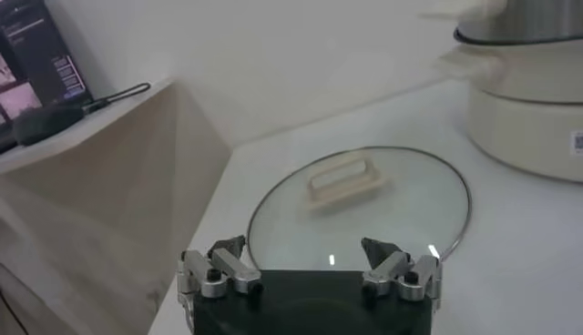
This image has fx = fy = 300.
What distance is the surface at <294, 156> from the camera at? 57.4 centimetres.
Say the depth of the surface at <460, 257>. 27.9 centimetres.
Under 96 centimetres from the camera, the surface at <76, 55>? Yes.
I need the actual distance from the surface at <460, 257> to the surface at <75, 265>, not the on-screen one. 110.2 centimetres.
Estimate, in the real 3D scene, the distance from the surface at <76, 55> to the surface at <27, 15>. 9.5 centimetres.
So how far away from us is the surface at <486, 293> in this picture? 24.4 centimetres.
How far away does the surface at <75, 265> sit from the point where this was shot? 94.4 centimetres.
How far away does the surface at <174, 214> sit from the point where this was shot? 83.6 centimetres.
